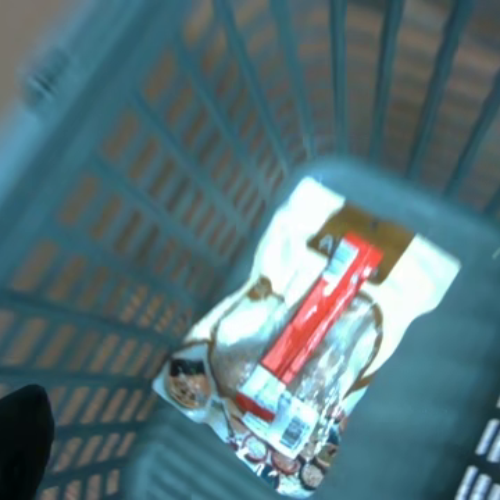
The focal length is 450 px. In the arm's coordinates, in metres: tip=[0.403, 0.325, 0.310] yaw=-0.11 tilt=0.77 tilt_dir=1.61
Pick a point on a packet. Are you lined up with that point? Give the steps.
Packet: pixel (267, 375)
Going straight down, the gripper lands at: (329, 398)
Error right in the picture ≈ -0.046 m
Error up in the picture ≈ 0.016 m
Picture right, in the arm's axes = (cos(yaw), sin(yaw)) = (cos(-0.11), sin(-0.11)) = (0.994, -0.110)
Picture up, in the arm's axes = (-sin(yaw), cos(yaw)) = (0.110, 0.994)
Move = error right × picture right + error up × picture up = -0.046 × (0.994, -0.110) + 0.016 × (0.110, 0.994) = (-0.044, 0.021) m
New position = tip + move = (0.403, 0.325) + (-0.044, 0.021) = (0.359, 0.346) m
Distance to move = √((-0.044)² + 0.021²) = 0.049 m
Lined up (within 0.02 m)? 0.049 ≥ 0.02, so no
